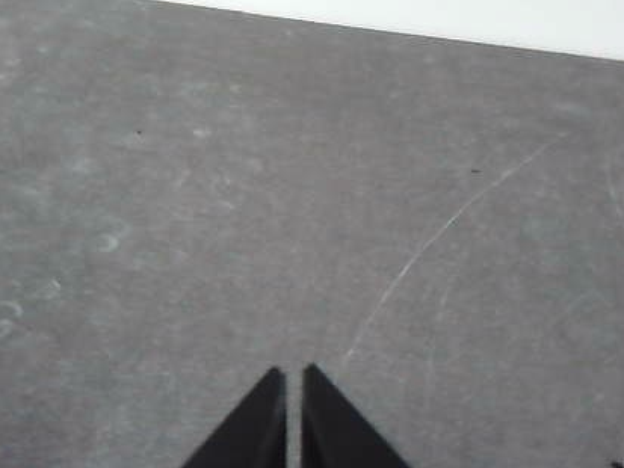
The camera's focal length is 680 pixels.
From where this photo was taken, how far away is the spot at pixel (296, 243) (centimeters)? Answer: 36 cm
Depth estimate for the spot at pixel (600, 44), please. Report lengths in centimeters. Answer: 70 cm
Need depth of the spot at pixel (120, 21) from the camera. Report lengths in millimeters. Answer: 611 mm
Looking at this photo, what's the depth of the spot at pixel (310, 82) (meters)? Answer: 0.56 m
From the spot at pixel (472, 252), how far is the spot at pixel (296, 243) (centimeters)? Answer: 10 cm
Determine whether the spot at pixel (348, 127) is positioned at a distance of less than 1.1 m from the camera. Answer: Yep
